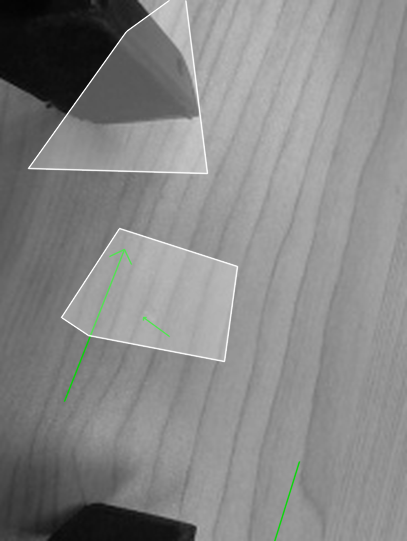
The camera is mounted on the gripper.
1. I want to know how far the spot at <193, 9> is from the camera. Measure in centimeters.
In camera coordinates, the spot at <193, 9> has a depth of 11.3 centimetres.
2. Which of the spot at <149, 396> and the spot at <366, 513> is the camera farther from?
As for the spot at <149, 396> and the spot at <366, 513>, the farther away is the spot at <366, 513>.
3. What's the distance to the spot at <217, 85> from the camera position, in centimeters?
Seen from the camera, the spot at <217, 85> lies at a depth of 11.6 centimetres.
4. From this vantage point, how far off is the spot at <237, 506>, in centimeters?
The depth at the spot at <237, 506> is 11.8 centimetres.
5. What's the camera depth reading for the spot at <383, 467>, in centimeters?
The spot at <383, 467> lies at roughly 14.3 centimetres from the camera.
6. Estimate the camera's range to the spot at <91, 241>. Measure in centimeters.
The depth of the spot at <91, 241> is 10.1 centimetres.
